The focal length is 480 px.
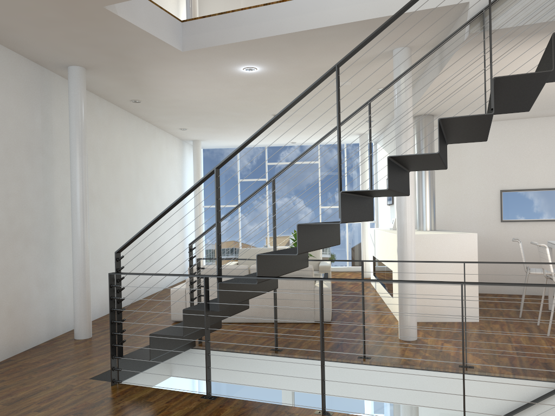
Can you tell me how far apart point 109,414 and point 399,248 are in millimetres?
2501

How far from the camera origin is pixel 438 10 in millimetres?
3233

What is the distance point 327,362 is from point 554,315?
8.91 ft

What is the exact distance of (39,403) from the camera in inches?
108

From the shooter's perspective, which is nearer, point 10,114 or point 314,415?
point 314,415

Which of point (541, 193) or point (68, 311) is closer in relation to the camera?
point (68, 311)

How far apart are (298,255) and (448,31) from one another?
79.8 inches

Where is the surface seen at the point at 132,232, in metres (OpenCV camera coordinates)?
(-1.84, 0.15, 6.09)

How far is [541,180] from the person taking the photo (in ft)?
19.4

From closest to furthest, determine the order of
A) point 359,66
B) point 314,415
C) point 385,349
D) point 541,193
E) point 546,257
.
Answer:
point 314,415
point 385,349
point 546,257
point 359,66
point 541,193

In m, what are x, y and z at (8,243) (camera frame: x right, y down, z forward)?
(-2.08, 0.18, 3.72)

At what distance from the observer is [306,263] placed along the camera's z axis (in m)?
3.50

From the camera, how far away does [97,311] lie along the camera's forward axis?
16.8 feet

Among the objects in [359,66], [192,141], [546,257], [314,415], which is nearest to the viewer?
[314,415]

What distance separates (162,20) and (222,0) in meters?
0.53

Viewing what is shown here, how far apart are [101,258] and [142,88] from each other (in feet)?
6.15

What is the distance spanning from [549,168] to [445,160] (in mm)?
3744

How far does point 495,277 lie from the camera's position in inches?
241

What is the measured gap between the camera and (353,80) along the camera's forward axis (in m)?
4.87

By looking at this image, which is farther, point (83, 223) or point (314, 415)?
point (83, 223)

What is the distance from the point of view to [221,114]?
6299 mm

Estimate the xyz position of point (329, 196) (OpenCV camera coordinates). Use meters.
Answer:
(0.99, -0.46, 9.12)

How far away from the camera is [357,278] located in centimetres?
800
